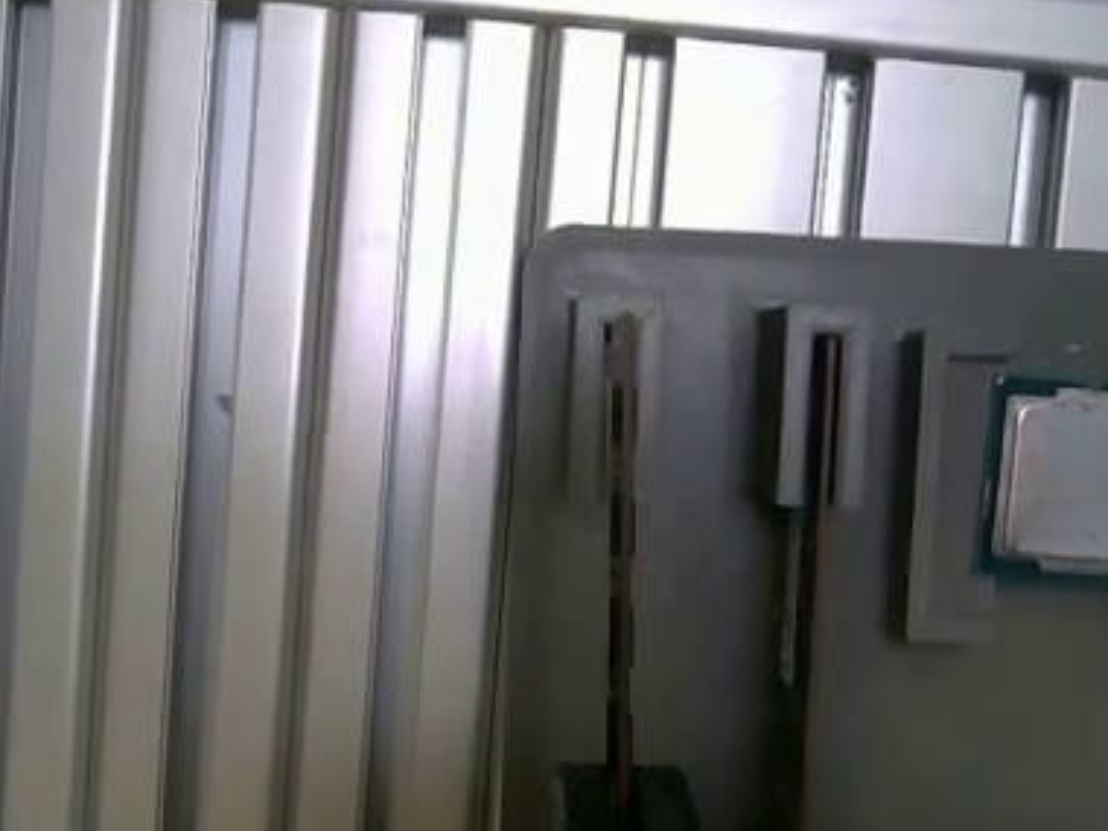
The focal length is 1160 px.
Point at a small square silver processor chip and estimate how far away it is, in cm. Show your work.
Pixel: (1083, 456)
Opposite edges: (1075, 572), (1092, 389)
Size in pixels = sqrt((1092 - 1075)**2 + (572 - 389)**2) = 184 px
Real size ~ 3.3 cm
Distance = focal length * real size / size in pixels = 1160 * 3.3 / 184 = 20.8 cm
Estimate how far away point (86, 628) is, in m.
0.223
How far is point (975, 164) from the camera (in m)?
0.223
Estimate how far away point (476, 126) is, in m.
0.221
